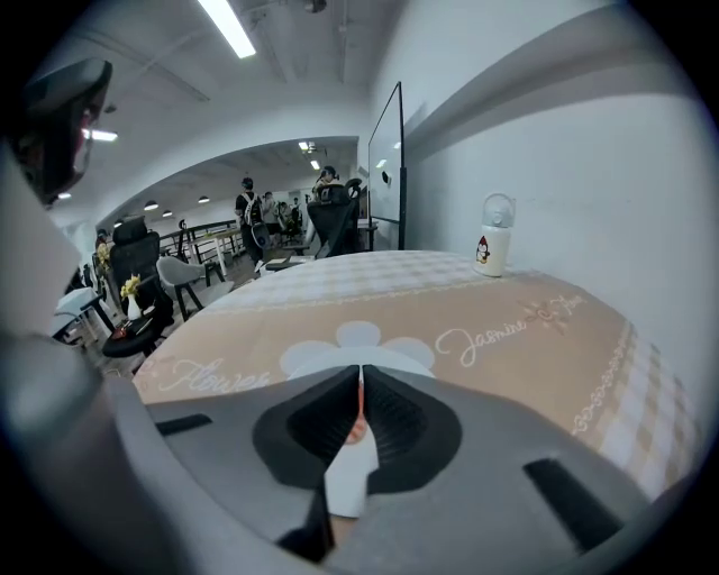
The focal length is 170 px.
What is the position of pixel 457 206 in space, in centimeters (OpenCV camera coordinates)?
(57.5, -46.2, 87.4)

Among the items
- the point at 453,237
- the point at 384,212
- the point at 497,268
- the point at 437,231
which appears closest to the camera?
the point at 497,268

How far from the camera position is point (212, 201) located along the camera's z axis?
4014mm

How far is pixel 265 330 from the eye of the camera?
0.763 ft

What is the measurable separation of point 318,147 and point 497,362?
5243mm

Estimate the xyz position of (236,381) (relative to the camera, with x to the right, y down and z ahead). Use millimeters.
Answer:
(-138, 109, 149)

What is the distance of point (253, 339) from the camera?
213 millimetres

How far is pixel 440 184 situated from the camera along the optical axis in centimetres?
99.3

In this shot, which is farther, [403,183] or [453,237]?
[453,237]

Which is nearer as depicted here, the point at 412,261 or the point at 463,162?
the point at 412,261

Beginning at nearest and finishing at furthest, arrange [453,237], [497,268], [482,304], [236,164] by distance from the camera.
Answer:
[482,304]
[497,268]
[453,237]
[236,164]

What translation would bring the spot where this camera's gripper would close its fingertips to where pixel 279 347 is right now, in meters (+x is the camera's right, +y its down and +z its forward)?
(-0.100, 0.030, 0.096)

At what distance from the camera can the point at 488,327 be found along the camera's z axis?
0.214 meters

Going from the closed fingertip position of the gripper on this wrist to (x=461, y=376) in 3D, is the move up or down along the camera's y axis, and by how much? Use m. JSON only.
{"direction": "down", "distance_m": 0.045}

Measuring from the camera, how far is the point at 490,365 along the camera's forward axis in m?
0.156

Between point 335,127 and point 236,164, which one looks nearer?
point 335,127

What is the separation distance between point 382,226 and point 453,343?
2.570 meters

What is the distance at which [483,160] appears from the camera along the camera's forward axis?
0.590m

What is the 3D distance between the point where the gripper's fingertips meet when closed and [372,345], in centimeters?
10.3

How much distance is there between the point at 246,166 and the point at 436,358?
608.2 cm

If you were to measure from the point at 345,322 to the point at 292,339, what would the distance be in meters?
0.079

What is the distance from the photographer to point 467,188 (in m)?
0.756

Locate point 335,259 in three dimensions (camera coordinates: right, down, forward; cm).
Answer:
(-8.6, -8.2, 57.1)

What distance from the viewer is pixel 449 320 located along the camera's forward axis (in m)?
0.237

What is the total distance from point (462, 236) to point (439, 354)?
3.060 ft

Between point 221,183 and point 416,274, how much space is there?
247.41 inches

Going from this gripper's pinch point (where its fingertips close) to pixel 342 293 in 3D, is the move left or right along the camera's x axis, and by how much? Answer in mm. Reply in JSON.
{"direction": "left", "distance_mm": 30}
